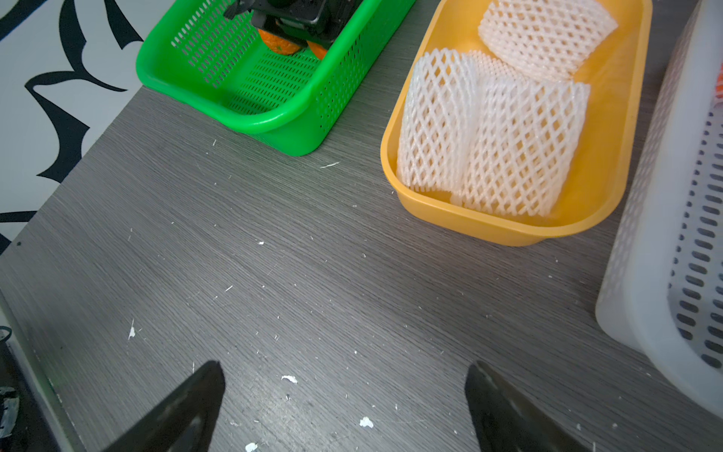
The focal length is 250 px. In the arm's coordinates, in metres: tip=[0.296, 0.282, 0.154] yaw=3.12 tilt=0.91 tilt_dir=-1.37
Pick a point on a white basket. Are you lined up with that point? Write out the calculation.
White basket: pixel (644, 321)
Where the gripper would land if lowered vertically: (391, 360)
Error right in the picture ≈ 0.118 m
Error up in the picture ≈ 0.019 m
Picture right, in the arm's axes = (cos(yaw), sin(yaw)) = (cos(3.12), sin(3.12)) = (-1.000, 0.022)
Picture up, in the arm's axes = (-sin(yaw), cos(yaw)) = (-0.022, -1.000)
Move = error right × picture right + error up × picture up = 0.118 × (-1.000, 0.022) + 0.019 × (-0.022, -1.000) = (-0.118, -0.016) m
New position = tip + move = (0.296, 0.282) + (-0.118, -0.016) = (0.178, 0.266) m
Distance to move = √((-0.118)² + (-0.016)²) = 0.119 m
Lined up (within 0.02 m)? 0.119 ≥ 0.02, so no
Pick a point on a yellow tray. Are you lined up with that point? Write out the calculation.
Yellow tray: pixel (613, 69)
Where the gripper would land if lowered vertically: (391, 360)
Error right in the picture ≈ 0.198 m
Error up in the picture ≈ 0.204 m
Picture right, in the arm's axes = (cos(yaw), sin(yaw)) = (cos(3.12), sin(3.12)) = (-1.000, 0.022)
Picture up, in the arm's axes = (-sin(yaw), cos(yaw)) = (-0.022, -1.000)
Move = error right × picture right + error up × picture up = 0.198 × (-1.000, 0.022) + 0.204 × (-0.022, -1.000) = (-0.202, -0.200) m
New position = tip + move = (0.296, 0.282) + (-0.202, -0.200) = (0.094, 0.082) m
Distance to move = √((-0.202)² + (-0.200)²) = 0.284 m
Lined up (within 0.02 m)? 0.284 ≥ 0.02, so no
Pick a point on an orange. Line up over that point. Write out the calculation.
Orange: pixel (279, 48)
Where the gripper would land if lowered vertically: (391, 360)
Error right in the picture ≈ -0.131 m
Error up in the picture ≈ 0.368 m
Picture right, in the arm's axes = (cos(yaw), sin(yaw)) = (cos(3.12), sin(3.12)) = (-1.000, 0.022)
Picture up, in the arm's axes = (-sin(yaw), cos(yaw)) = (-0.022, -1.000)
Move = error right × picture right + error up × picture up = -0.131 × (-1.000, 0.022) + 0.368 × (-0.022, -1.000) = (0.123, -0.371) m
New position = tip + move = (0.296, 0.282) + (0.123, -0.371) = (0.419, -0.089) m
Distance to move = √(0.123² + (-0.371)²) = 0.391 m
Lined up already (within 0.02 m)? 0.391 ≥ 0.02, so no
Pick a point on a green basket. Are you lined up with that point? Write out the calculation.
Green basket: pixel (244, 77)
Where the gripper would land if lowered vertically: (391, 360)
Error right in the picture ≈ -0.199 m
Error up in the picture ≈ 0.358 m
Picture right, in the arm's axes = (cos(yaw), sin(yaw)) = (cos(3.12), sin(3.12)) = (-1.000, 0.022)
Picture up, in the arm's axes = (-sin(yaw), cos(yaw)) = (-0.022, -1.000)
Move = error right × picture right + error up × picture up = -0.199 × (-1.000, 0.022) + 0.358 × (-0.022, -1.000) = (0.191, -0.362) m
New position = tip + move = (0.296, 0.282) + (0.191, -0.362) = (0.487, -0.080) m
Distance to move = √(0.191² + (-0.362)²) = 0.409 m
Lined up (within 0.02 m)? 0.409 ≥ 0.02, so no
